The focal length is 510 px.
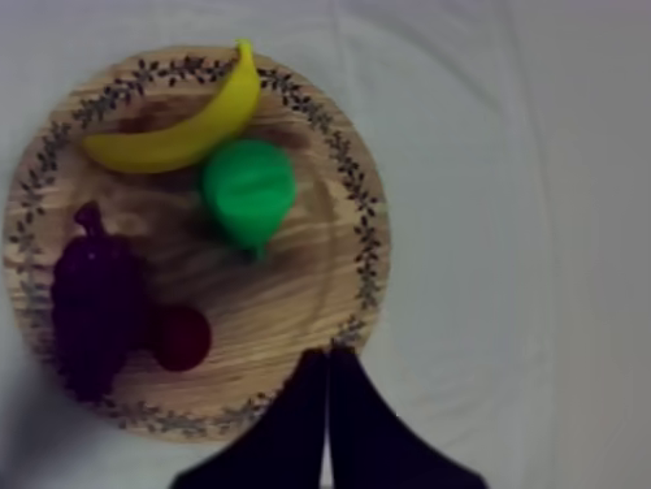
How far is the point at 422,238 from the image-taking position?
44.8 cm

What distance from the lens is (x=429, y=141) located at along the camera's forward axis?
451 mm

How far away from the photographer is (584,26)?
0.428 meters

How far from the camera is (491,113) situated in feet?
1.575

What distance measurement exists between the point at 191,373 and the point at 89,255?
0.121 metres

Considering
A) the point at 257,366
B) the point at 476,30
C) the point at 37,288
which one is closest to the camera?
the point at 37,288

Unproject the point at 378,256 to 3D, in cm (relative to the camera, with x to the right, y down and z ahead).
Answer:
(4.4, 1.0, 41.8)

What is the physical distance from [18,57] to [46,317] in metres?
0.195

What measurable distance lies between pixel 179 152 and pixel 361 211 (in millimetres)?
157

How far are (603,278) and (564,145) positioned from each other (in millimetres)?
147

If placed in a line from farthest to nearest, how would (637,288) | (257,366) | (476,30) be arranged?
(476,30) → (637,288) → (257,366)

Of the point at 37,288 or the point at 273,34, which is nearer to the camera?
the point at 37,288

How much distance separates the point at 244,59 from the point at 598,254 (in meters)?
0.391

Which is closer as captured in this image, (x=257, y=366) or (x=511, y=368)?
(x=257, y=366)

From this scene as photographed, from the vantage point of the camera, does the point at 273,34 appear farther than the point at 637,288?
No

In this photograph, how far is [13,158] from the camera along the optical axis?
1.030 feet

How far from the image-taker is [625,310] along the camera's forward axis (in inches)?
17.69

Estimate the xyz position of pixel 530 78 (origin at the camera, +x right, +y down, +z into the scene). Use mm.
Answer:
(224, -183, 501)

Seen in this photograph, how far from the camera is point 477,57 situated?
0.474 metres

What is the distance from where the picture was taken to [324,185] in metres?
0.406

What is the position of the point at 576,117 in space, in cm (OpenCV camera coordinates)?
(25.8, -13.2, 46.4)

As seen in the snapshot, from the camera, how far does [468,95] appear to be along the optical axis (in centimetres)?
46.8

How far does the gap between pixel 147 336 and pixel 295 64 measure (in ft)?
0.801
